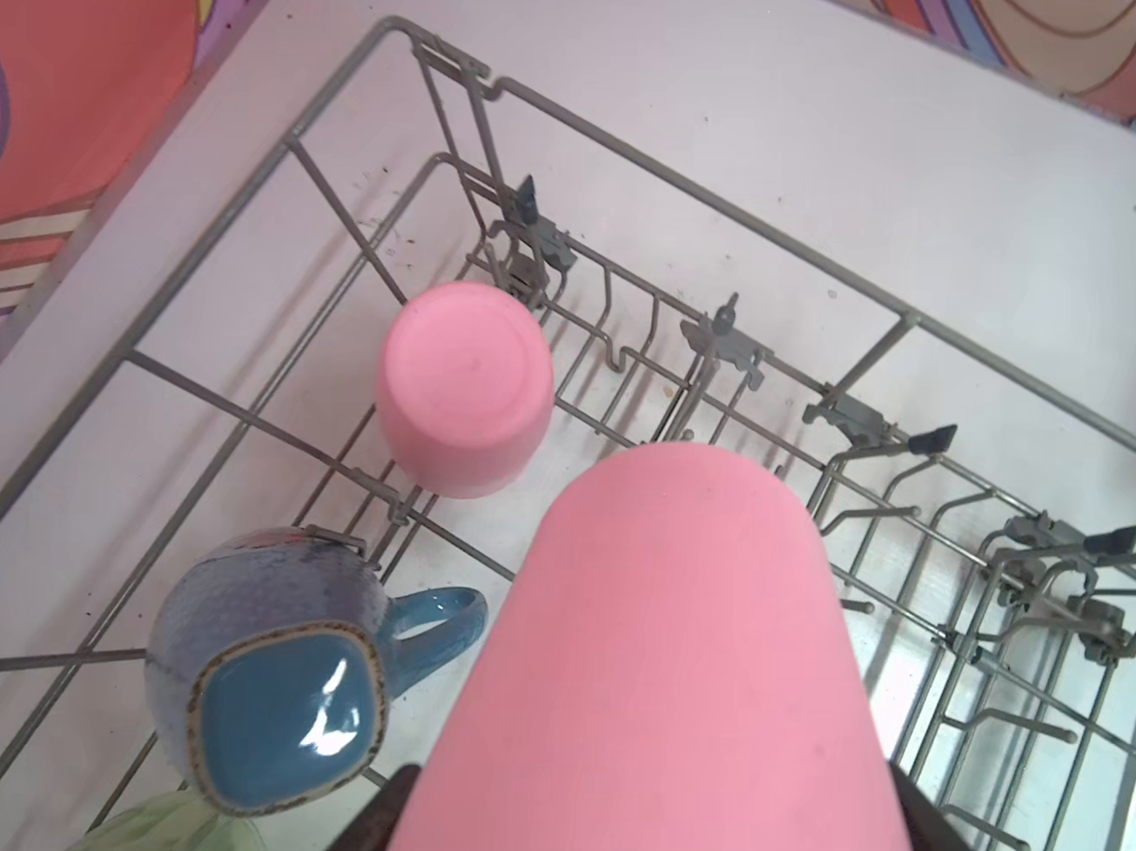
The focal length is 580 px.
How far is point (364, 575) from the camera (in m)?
0.230
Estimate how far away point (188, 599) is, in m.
0.191
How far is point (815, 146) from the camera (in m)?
0.410
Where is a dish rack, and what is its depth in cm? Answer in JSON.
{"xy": [1030, 619], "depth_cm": 32.0}
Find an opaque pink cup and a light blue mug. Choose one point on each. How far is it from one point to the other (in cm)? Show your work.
Opaque pink cup: at (467, 398), depth ≈ 20.9 cm
Light blue mug: at (281, 659), depth ≈ 16.7 cm
Offset across the image ≈ 8.5 cm
Depth offset = 20.9 - 16.7 = 4.2 cm
Distance = sqrt(offset across the image^2 + depth offset^2) = sqrt(8.5^2 + 4.2^2) = 9.5 cm
